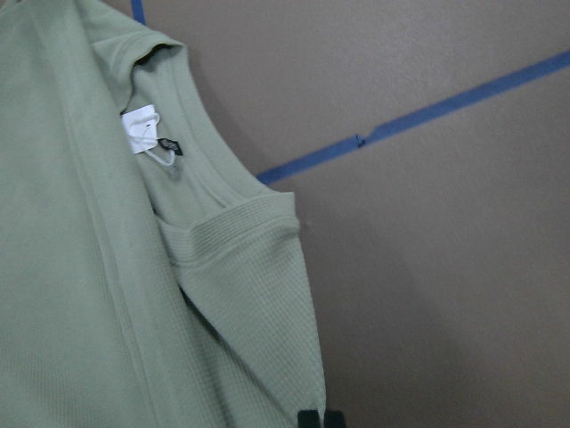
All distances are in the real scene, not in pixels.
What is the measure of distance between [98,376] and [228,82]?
215mm

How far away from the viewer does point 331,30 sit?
291 mm

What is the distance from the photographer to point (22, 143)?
1.084 feet

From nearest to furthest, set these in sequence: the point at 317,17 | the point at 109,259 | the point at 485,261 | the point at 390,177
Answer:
the point at 485,261
the point at 390,177
the point at 109,259
the point at 317,17

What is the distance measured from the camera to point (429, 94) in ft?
0.835

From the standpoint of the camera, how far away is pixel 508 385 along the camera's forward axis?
197 millimetres

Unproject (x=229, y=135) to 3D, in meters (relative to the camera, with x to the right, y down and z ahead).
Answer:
(-0.039, -0.053, 0.284)

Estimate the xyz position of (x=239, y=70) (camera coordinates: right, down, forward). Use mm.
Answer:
(-34, -104, 301)

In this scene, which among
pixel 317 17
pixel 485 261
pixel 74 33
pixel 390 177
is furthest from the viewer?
pixel 74 33

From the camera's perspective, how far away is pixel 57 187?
305 millimetres

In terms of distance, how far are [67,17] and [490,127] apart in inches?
14.09

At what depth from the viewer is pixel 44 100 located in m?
0.337

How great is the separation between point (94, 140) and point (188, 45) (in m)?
0.102

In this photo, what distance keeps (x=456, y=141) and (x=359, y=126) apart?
2.30 inches

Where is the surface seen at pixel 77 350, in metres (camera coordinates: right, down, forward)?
(-0.133, 0.088, 0.263)

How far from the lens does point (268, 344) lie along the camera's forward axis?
21.4 centimetres

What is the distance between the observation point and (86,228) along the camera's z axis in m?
0.285

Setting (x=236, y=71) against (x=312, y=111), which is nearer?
(x=312, y=111)

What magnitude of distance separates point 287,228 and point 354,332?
68mm

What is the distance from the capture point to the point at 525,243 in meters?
0.215

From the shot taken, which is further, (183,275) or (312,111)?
(312,111)

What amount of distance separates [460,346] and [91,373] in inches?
8.57
